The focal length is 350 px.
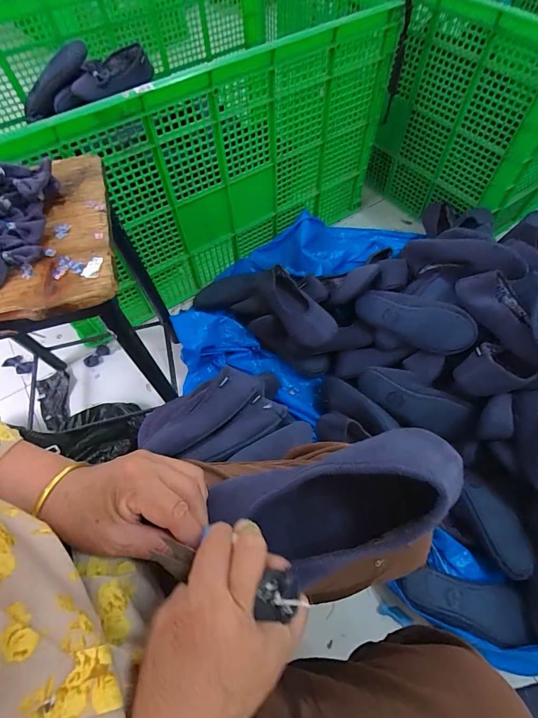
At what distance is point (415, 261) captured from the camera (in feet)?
2.778

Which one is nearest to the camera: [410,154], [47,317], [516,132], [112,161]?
[47,317]

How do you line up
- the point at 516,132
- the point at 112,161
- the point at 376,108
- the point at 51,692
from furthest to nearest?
the point at 376,108
the point at 516,132
the point at 112,161
the point at 51,692

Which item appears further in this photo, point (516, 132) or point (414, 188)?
point (414, 188)

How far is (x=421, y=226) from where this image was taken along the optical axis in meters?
1.181

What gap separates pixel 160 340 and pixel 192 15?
1.098 meters

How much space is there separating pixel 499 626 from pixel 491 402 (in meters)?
0.383

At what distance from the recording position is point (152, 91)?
2.022ft

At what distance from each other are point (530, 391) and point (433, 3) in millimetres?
915

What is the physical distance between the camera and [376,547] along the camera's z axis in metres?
0.247

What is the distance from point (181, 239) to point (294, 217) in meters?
0.390

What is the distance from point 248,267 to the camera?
3.366 feet

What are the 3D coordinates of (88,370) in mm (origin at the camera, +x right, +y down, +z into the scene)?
(-497, 31, 960)

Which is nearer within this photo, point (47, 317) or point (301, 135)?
point (47, 317)

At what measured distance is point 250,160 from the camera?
0.854 meters

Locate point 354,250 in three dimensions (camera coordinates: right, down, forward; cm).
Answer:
(27.6, -34.9, 112.3)

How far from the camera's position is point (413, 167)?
1111 mm

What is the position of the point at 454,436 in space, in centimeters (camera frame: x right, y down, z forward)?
(38.1, 15.9, 71.5)

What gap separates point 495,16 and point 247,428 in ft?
3.327

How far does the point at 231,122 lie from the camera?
2.468 ft

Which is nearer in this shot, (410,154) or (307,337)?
(307,337)

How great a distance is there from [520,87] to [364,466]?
0.989 meters

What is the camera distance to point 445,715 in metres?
0.249
